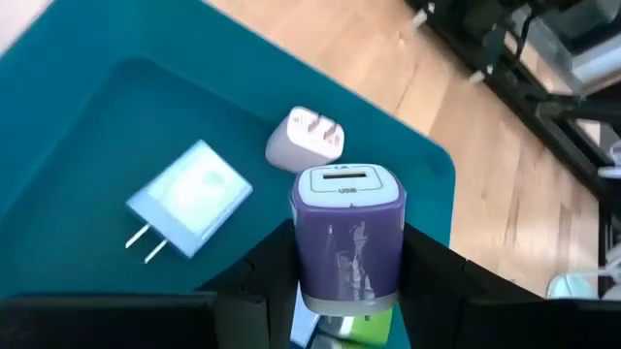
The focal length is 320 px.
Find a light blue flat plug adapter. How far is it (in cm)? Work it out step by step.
Location: (189, 197)
Edges: (151, 181), (210, 236)
Apparent size = sqrt((210 - 151)**2 + (236 - 181)**2) = 81 px
Real size ~ 4.5 cm
Distance from the camera = focal length * real size / apparent size = 320 * 4.5 / 81 = 17.8 cm
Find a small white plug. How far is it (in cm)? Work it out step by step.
Location: (306, 141)
Edges: (276, 130), (336, 158)
Apparent size = sqrt((336 - 276)**2 + (158 - 130)**2) = 66 px
Real size ~ 4.5 cm
Distance from the camera = focal length * real size / apparent size = 320 * 4.5 / 66 = 21.8 cm
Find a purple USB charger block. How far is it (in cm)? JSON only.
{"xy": [348, 228], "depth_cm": 7.8}
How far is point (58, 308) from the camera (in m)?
0.04
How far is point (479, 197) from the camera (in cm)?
34.9
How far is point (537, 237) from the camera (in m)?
0.38
